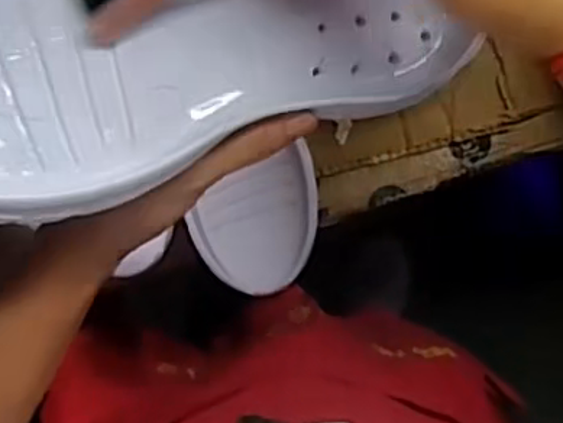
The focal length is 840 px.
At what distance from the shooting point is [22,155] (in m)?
0.305

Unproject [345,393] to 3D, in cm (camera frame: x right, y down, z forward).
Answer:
(3.8, 10.6, 50.4)

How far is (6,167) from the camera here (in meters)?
0.299

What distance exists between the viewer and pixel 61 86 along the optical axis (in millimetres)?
320

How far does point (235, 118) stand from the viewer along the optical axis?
34.9cm

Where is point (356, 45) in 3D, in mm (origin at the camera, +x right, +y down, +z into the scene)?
(35, -77, 379)

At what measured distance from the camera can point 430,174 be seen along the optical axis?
2.124 ft

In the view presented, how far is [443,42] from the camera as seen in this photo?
39.3 cm

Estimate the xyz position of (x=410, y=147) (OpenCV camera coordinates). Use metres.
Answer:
(0.099, -0.051, 0.636)

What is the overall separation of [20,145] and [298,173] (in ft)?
1.079

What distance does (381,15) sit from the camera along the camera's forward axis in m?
0.384

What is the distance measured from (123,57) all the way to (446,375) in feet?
1.140

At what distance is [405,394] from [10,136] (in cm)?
31.1

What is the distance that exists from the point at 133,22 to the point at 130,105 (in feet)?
0.107

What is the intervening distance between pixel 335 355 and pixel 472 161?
19.4 centimetres

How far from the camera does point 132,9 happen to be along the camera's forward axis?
0.322m

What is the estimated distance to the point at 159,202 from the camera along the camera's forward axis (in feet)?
1.195

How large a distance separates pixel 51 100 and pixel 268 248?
0.310 metres
